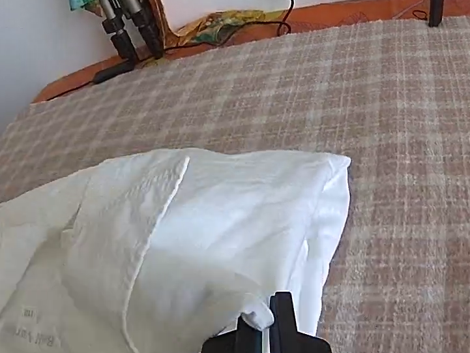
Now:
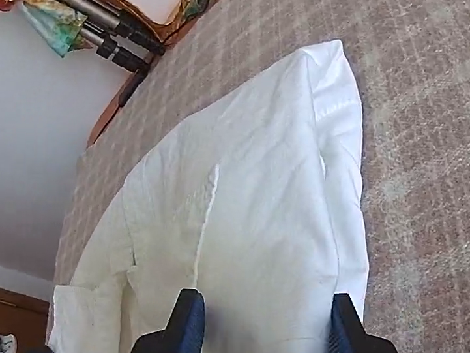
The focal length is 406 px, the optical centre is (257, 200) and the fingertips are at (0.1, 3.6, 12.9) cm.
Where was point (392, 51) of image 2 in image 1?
[386, 188]
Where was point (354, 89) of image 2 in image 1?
[347, 204]
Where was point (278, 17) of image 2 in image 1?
[294, 98]
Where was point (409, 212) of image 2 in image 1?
[357, 317]
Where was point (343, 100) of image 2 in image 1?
[337, 209]
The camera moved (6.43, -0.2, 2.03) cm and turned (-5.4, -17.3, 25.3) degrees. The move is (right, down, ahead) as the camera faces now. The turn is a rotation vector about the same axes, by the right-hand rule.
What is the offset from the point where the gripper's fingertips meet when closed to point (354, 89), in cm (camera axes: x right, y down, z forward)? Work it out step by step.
Match in image 1: (347, 204)
Lens distortion: small
Without the rotation = (347, 204) rotated by (5.4, 17.3, -25.3) degrees = (469, 92)
Parallax in x = 469 − 354 = 115 px
Pixels from centre = 469 − 257 = 212 px
Depth = (focal length × move right − pixels from centre × move ahead) / parallax = (406 × 6.43 − 212 × 2.03) / 115 = (2610.58 − 430.36) / 115 = 2180.22 / 115 = 19.0 cm
Right of the camera ≈ 4.8 cm
Down from the camera ≈ -5.4 cm
From the fingertips = (right, down, depth) − fingertips = (4.8, -5.4, 19.0) − (0.1, 3.6, 12.9) = (4.7, -9.0, 6.1) cm
Would closing now pinch that exact spot? no
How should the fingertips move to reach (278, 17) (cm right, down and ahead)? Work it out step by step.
Match in image 1: (294, 98)
Lens distortion: significant, but it mostly cancels in the depth
Without the rotation = (294, 98) rotated by (5.4, 17.3, -25.3) degrees = (362, 15)
Parallax in x = 362 − 278 = 84 px
Pixels from centre = 362 − 257 = 105 px
Depth = (focal length × move right − pixels from centre × move ahead) / parallax = (406 × 6.43 − 105 × 2.03) / 84 = (2610.58 − 213.15) / 84 = 2397.43 / 84 = 28.5 cm
Right of the camera ≈ 1.6 cm
Down from the camera ≈ -13.9 cm
From the fingertips = (right, down, depth) − fingertips = (1.6, -13.9, 28.5) − (0.1, 3.6, 12.9) = (1.5, -17.5, 15.6) cm
Would closing now pinch that exact spot? no
